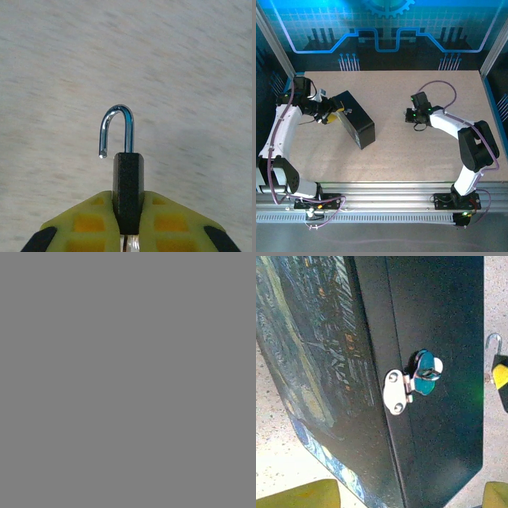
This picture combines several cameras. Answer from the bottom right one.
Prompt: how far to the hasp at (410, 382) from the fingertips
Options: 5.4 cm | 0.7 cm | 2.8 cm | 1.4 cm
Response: 5.4 cm

